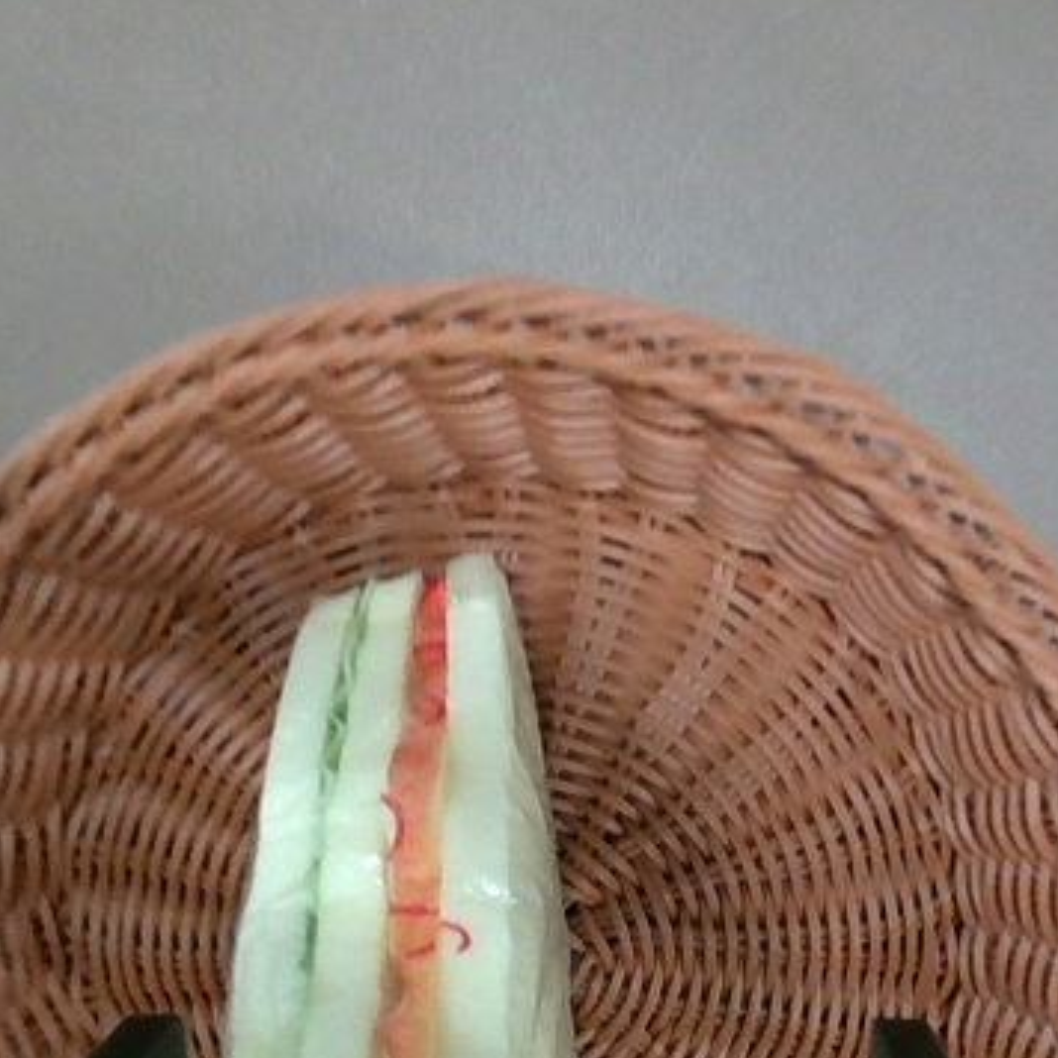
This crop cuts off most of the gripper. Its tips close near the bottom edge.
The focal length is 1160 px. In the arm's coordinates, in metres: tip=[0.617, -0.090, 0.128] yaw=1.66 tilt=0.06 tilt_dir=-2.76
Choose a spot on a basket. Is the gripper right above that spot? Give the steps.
Basket: at (913, 679)
Where the gripper would land: (563, 903)
Error right in the image ≈ 0.078 m
Error up in the image ≈ 0.036 m
Image right, in the arm's axes = (cos(yaw), sin(yaw)) = (cos(1.66), sin(1.66)) = (-0.089, 0.996)
Image up, in the arm's axes = (-sin(yaw), cos(yaw)) = (-0.996, -0.089)
Move = error right · image right + error up · image up = 0.078 · (-0.089, 0.996) + 0.036 · (-0.996, -0.089) = (-0.043, 0.074) m
New position = tip + move = (0.617, -0.090) + (-0.043, 0.074) = (0.574, -0.016) m
Distance to move = √((-0.043)² + 0.074²) = 0.086 m
Lined up (within 0.02 m)? 0.086 ≥ 0.02, so no
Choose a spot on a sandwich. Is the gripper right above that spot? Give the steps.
Sandwich: at (390, 964)
Where the gripper would land: (563, 903)
Error right in the image ≈ -0.027 m
Error up in the image ≈ -0.003 m
Image right, in the arm's axes = (cos(yaw), sin(yaw)) = (cos(1.66), sin(1.66)) = (-0.089, 0.996)
Image up, in the arm's axes = (-sin(yaw), cos(yaw)) = (-0.996, -0.089)
Move = error right · image right + error up · image up = -0.027 · (-0.089, 0.996) + (-0.003) · (-0.996, -0.089) = (0.005, -0.027) m
New position = tip + move = (0.617, -0.090) + (0.005, -0.027) = (0.622, -0.117) m
Distance to move = √(0.005² + (-0.027)²) = 0.027 m
Lined up (within 0.02 m)? 0.027 ≥ 0.02, so no
